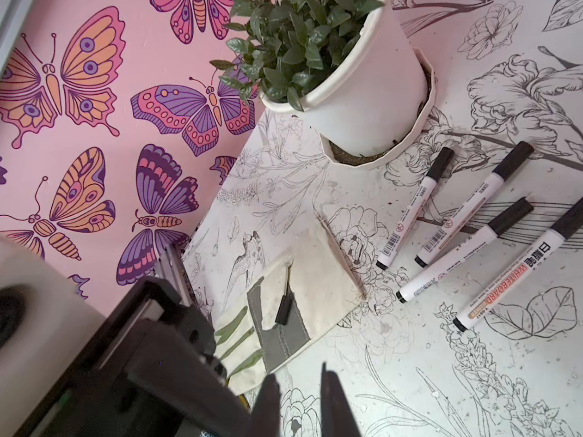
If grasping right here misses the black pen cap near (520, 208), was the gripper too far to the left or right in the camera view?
left
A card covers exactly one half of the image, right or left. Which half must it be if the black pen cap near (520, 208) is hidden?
right
